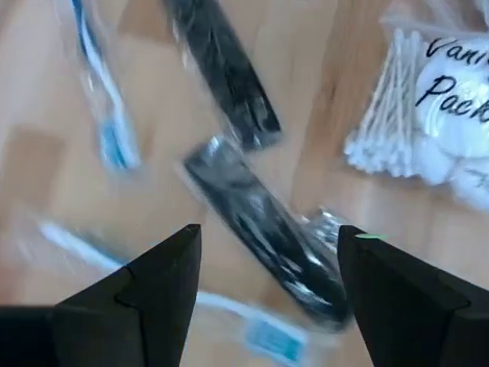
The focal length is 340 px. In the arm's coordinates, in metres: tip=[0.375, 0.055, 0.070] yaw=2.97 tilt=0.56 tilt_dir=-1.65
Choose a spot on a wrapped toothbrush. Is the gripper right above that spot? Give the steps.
Wrapped toothbrush: pixel (103, 92)
Going straight down, the gripper lands at: (265, 243)
Offset right in the image ≈ -0.099 m
Offset up in the image ≈ 0.092 m
Image right, in the arm's axes = (cos(yaw), sin(yaw)) = (cos(2.97), sin(2.97)) = (-0.985, 0.171)
Image up, in the arm's axes = (-sin(yaw), cos(yaw)) = (-0.171, -0.985)
Move = offset right × image right + offset up × image up = -0.099 × (-0.985, 0.171) + 0.092 × (-0.171, -0.985) = (0.082, -0.108) m
Target = tip + move = (0.375, 0.055) + (0.082, -0.108) = (0.457, -0.053) m
Distance to move = √(0.082² + (-0.108)²) = 0.136 m
Lined up (within 0.02 m)? 0.136 ≥ 0.02, so no
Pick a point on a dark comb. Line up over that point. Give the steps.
Dark comb: pixel (264, 226)
Going straight down, the gripper lands at: (265, 243)
Offset right in the image ≈ -0.001 m
Offset up in the image ≈ 0.009 m
Image right, in the arm's axes = (cos(yaw), sin(yaw)) = (cos(2.97), sin(2.97)) = (-0.985, 0.171)
Image up, in the arm's axes = (-sin(yaw), cos(yaw)) = (-0.171, -0.985)
Move = offset right × image right + offset up × image up = -0.001 × (-0.985, 0.171) + 0.009 × (-0.171, -0.985) = (-0.001, -0.009) m
Target = tip + move = (0.375, 0.055) + (-0.001, -0.009) = (0.374, 0.046) m
Distance to move = √((-0.001)² + (-0.009)²) = 0.009 m
Lined up already (within 0.02 m)? 0.009 < 0.02, so yes
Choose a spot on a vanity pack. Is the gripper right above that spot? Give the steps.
Vanity pack: pixel (472, 101)
Going straight down, the gripper lands at: (265, 243)
Offset right in the image ≈ 0.102 m
Offset up in the image ≈ 0.067 m
Image right, in the arm's axes = (cos(yaw), sin(yaw)) = (cos(2.97), sin(2.97)) = (-0.985, 0.171)
Image up, in the arm's axes = (-sin(yaw), cos(yaw)) = (-0.171, -0.985)
Move = offset right × image right + offset up × image up = 0.102 × (-0.985, 0.171) + 0.067 × (-0.171, -0.985) = (-0.112, -0.049) m
Target = tip + move = (0.375, 0.055) + (-0.112, -0.049) = (0.263, 0.006) m
Distance to move = √((-0.112)² + (-0.049)²) = 0.122 m
Lined up (within 0.02 m)? 0.122 ≥ 0.02, so no
